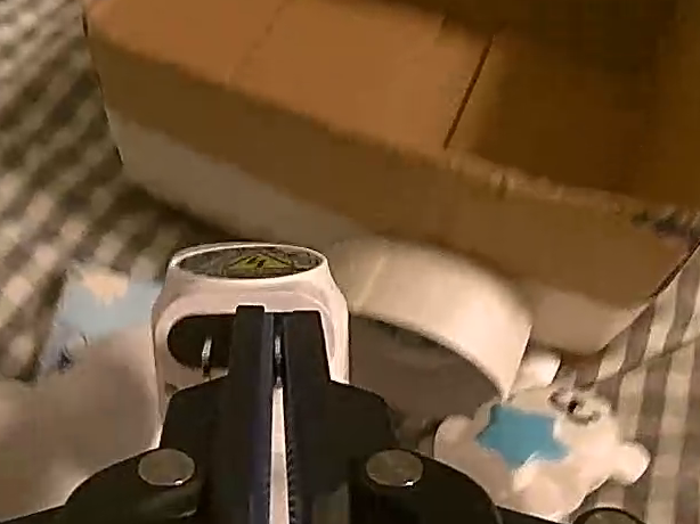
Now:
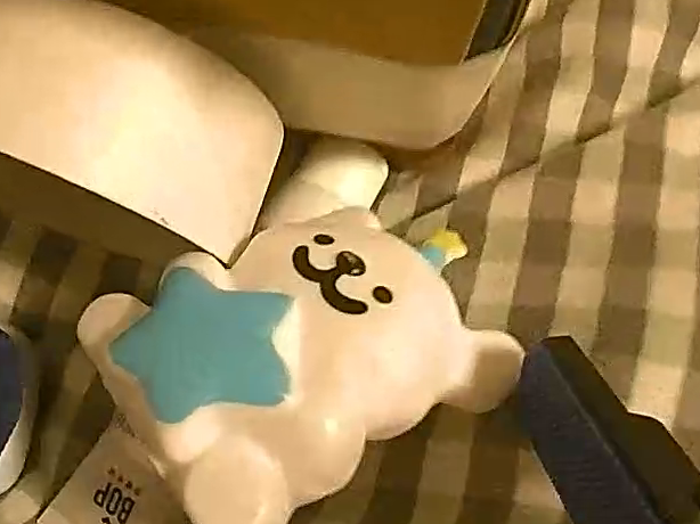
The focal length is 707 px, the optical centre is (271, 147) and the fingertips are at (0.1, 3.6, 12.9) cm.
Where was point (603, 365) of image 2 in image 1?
[687, 461]
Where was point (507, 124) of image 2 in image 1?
[625, 342]
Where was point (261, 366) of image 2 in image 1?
[550, 446]
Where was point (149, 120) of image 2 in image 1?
[491, 326]
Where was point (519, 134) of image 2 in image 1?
[631, 348]
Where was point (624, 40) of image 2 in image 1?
[693, 294]
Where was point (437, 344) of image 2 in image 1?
[615, 443]
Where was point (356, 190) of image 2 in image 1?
[545, 372]
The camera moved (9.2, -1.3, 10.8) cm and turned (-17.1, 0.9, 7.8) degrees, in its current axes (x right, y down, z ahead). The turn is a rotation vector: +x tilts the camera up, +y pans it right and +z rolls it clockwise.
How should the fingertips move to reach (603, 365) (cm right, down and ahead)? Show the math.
Same point in image 1: (687, 461)
Lens distortion: too large to triangulate
Estimated depth ≈ 11.5 cm
Right of the camera ≈ 6.1 cm
Down from the camera ≈ 4.0 cm
From the fingertips = (right, down, depth) - fingertips = (6.1, 4.0, 11.5) - (0.1, 3.6, 12.9) = (6.0, 0.4, -1.4) cm
If I closed now, would that point be between the fingertips? no
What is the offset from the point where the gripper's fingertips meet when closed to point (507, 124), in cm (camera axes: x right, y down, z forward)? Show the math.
Same point in image 1: (625, 342)
Lens distortion: too large to triangulate
Estimated depth ≈ 16.9 cm
Right of the camera ≈ 5.9 cm
Down from the camera ≈ -0.6 cm
From the fingertips = (right, down, depth) - fingertips = (5.9, -0.6, 16.9) - (0.1, 3.6, 12.9) = (5.8, -4.2, 4.0) cm
If I closed now, would that point be between the fingertips? no
